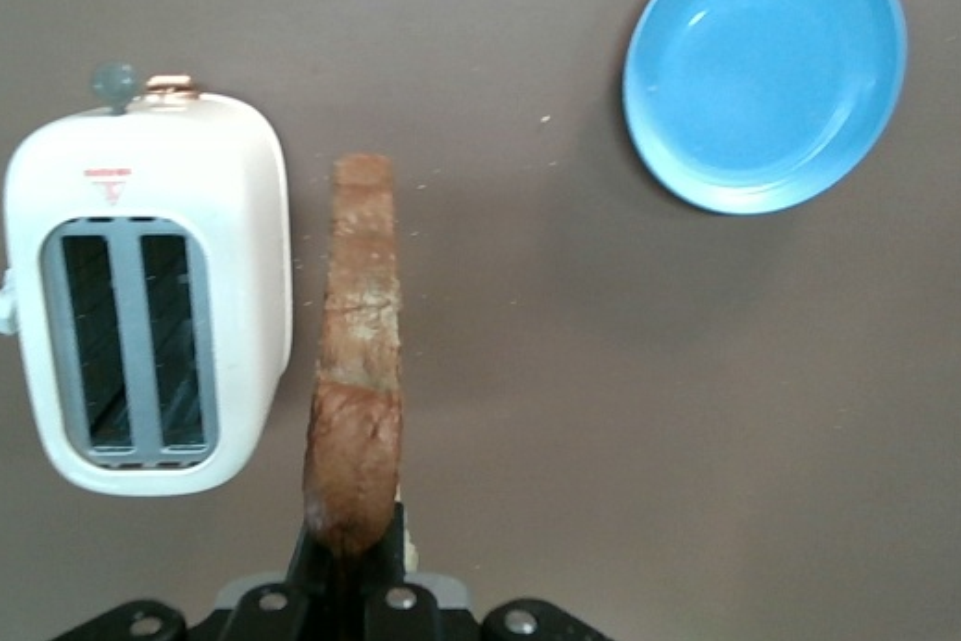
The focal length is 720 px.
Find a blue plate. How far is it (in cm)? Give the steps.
Pixel: (769, 49)
Edges: (626, 67), (904, 67)
Span in pixels = 904 − 626 = 278 px
True span ≈ 19.6 cm
Depth = focal length × true span / span in pixels = 720 × 19.6 / 278 = 50.8 cm
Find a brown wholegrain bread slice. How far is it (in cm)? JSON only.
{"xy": [352, 439], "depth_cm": 13.6}
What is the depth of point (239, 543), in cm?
62.0
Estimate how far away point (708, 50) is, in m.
0.512
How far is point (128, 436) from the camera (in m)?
0.420
